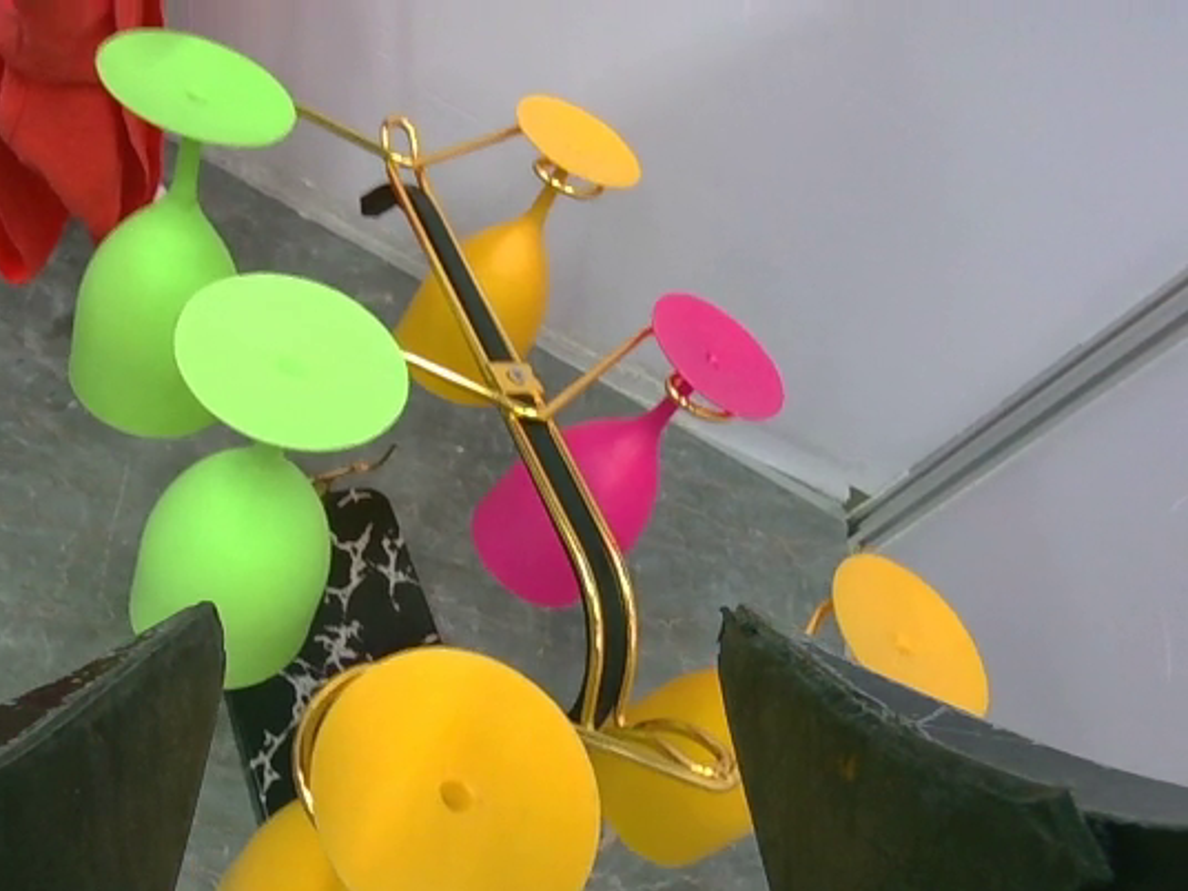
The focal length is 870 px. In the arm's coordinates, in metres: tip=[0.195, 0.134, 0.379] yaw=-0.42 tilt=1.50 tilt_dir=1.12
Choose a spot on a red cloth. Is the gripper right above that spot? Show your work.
Red cloth: pixel (58, 154)
Going straight down, the gripper lands at: (359, 763)
Gap right in the picture: about -0.152 m
Gap up in the picture: about 0.340 m
Picture right, in the arm's axes = (cos(yaw), sin(yaw)) = (cos(-0.42), sin(-0.42)) = (0.913, -0.408)
Picture up, in the arm's axes = (-sin(yaw), cos(yaw)) = (0.408, 0.913)
Move = gap right * picture right + gap up * picture up = -0.152 * (0.913, -0.408) + 0.340 * (0.408, 0.913) = (0.000, 0.372) m
New position = tip + move = (0.195, 0.134) + (0.000, 0.372) = (0.195, 0.506) m
Length of the move = sqrt(0.000^2 + 0.372^2) = 0.372 m
Lined up (within 0.02 m)? 0.372 >= 0.02, so no
